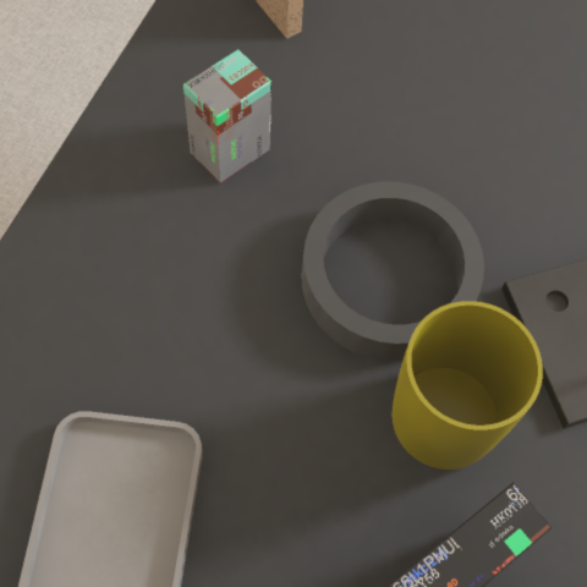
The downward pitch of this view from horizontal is 65°.
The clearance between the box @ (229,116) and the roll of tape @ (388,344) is 2 in.
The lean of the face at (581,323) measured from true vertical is 90°.
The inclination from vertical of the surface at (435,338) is 2°.
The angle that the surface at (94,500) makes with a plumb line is 90°.
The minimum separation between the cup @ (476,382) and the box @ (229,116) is 6 in.
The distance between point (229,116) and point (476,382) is 7 in.
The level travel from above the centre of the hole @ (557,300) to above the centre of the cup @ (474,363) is 4 in.
